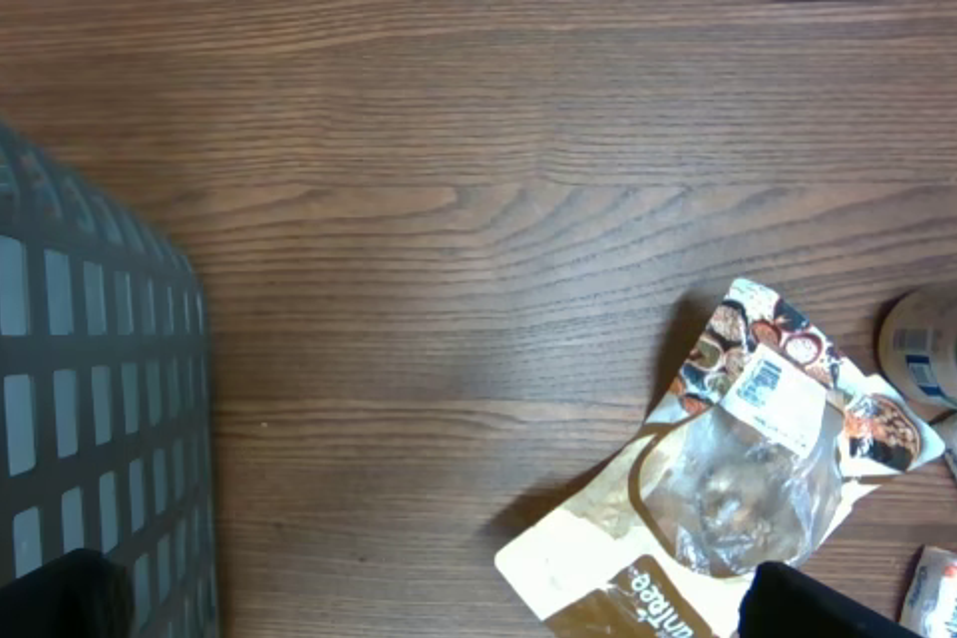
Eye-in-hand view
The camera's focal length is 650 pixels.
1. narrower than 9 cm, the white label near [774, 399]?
yes
